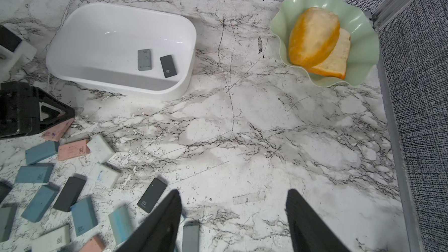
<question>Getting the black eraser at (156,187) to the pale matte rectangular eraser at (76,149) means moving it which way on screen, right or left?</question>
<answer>Left</answer>
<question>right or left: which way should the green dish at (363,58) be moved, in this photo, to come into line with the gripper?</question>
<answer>Left</answer>
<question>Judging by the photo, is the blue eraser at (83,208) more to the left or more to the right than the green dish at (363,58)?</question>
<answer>Left</answer>
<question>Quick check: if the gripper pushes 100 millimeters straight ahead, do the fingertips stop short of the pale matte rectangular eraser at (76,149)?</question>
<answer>Yes</answer>
